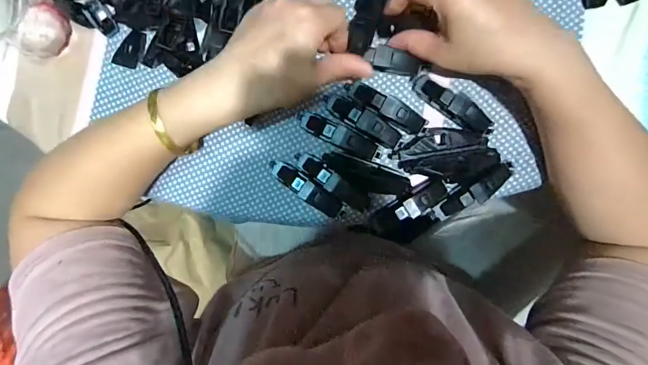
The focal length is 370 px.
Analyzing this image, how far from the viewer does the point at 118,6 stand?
34.1 cm

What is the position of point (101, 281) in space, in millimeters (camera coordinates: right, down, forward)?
(-164, 73, 261)

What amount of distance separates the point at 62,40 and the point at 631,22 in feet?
1.676

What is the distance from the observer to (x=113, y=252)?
0.910 feet

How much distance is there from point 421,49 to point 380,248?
337 mm

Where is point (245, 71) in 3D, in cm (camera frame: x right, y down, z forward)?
(-5.3, -7.5, 24.7)

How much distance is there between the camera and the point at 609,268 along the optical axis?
29.6 cm

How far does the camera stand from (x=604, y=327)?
0.270 meters

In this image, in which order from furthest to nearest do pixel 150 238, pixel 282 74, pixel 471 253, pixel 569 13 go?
1. pixel 150 238
2. pixel 471 253
3. pixel 569 13
4. pixel 282 74

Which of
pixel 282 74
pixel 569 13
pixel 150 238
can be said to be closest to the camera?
pixel 282 74

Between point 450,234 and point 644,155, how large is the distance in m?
0.272

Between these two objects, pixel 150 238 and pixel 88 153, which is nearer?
pixel 88 153

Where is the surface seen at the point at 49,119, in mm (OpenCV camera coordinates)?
(-270, -62, 349)

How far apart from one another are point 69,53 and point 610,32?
489 millimetres

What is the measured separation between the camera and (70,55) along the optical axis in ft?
1.133

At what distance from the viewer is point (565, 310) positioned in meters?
0.294

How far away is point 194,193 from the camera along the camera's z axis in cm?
35.0

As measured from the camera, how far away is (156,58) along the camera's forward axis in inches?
13.51

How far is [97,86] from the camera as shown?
34.8 cm

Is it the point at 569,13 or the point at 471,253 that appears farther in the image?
the point at 471,253

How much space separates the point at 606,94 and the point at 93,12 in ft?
1.456

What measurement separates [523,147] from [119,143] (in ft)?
1.118

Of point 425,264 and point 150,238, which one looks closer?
point 425,264
